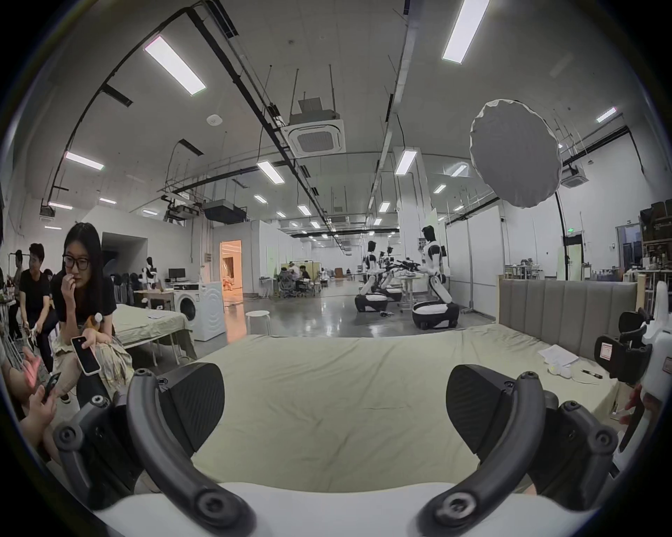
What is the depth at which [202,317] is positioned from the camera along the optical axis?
230.8 cm

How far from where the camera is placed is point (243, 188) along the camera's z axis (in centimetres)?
840.0

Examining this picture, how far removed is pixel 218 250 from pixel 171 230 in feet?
7.372

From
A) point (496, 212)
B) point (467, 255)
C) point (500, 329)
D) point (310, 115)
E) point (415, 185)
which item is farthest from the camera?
point (415, 185)

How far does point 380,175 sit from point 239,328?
6.905 metres

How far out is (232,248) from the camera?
7.842 m

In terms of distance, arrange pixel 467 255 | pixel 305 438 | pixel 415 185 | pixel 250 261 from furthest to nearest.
pixel 250 261, pixel 415 185, pixel 467 255, pixel 305 438

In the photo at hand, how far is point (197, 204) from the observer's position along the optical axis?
20.085 feet

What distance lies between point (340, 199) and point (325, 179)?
4.231 ft

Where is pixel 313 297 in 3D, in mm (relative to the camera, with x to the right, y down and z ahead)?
(-838, 1042, 7291)

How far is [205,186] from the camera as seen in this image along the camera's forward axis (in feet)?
22.073

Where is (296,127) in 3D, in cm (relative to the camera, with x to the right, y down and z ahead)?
(-65.7, -233.6, 267.6)

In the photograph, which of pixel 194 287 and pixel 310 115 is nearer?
pixel 194 287

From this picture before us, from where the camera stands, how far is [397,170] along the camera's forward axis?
4.689 m

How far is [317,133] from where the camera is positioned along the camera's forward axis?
2.881 m

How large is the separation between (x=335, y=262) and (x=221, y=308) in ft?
21.608

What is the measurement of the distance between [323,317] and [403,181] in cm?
546.6

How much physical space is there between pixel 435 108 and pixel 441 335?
606.9cm

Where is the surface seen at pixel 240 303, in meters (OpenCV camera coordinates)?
(-3.244, 1.153, 6.180)

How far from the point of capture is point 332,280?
28.954 feet

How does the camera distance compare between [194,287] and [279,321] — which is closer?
[194,287]

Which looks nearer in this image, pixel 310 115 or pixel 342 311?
pixel 310 115

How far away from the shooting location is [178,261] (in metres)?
6.123
